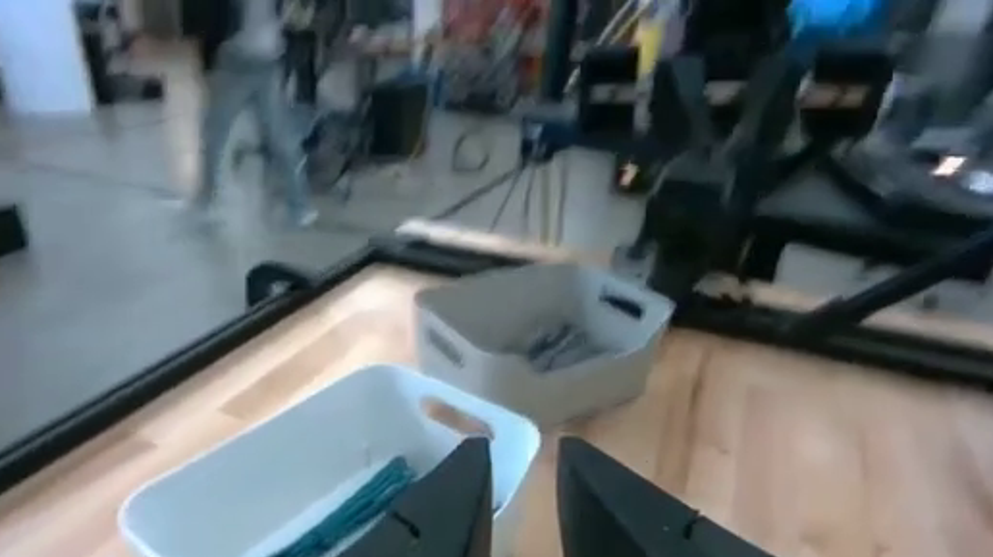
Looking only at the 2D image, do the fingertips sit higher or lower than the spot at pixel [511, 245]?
lower
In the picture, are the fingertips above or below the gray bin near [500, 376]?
below
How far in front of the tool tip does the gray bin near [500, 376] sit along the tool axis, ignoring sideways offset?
336 millimetres
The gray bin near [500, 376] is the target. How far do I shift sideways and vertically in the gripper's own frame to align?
right by 14 millimetres; down by 120 millimetres
